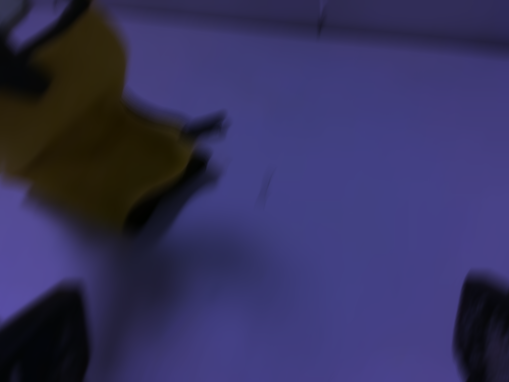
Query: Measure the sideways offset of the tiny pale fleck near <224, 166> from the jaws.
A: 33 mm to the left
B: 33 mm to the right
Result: A
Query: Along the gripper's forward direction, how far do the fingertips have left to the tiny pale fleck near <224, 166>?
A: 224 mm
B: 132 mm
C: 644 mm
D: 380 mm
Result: D
